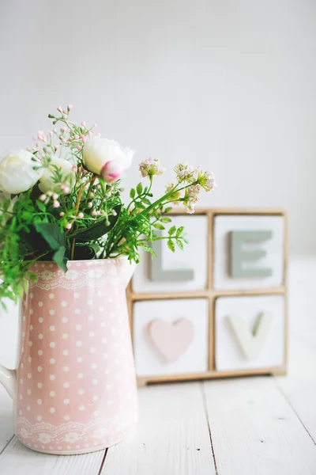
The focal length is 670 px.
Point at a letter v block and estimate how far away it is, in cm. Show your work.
Pixel: (251, 336)
Edge pixels: (247, 359), (260, 313)
Size in pixels = √((260 − 247)² + (359 − 313)²) = 48 px
True size ≈ 5.3 cm
Distance from the camera = focal length × true size ÷ size in pixels = 670 × 5.3 ÷ 48 = 74.0 cm
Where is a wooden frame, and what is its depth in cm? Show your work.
Pixel: (215, 295)
Edge pixels: (189, 379), (250, 208)
Size in pixels = √((250 − 189)² + (379 − 208)²) = 182 px
True size ≈ 20.4 cm
Distance from the camera = focal length × true size ÷ size in pixels = 670 × 20.4 ÷ 182 = 75.1 cm
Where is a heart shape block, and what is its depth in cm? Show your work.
Pixel: (171, 337)
Edge pixels: (148, 334), (192, 339)
Size in pixels = √((192 − 148)² + (339 − 334)²) = 44 px
True size ≈ 4.8 cm
Distance from the camera = focal length × true size ÷ size in pixels = 670 × 4.8 ÷ 44 = 73.1 cm
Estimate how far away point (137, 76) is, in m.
0.911
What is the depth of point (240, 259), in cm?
76.0
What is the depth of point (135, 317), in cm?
73.8
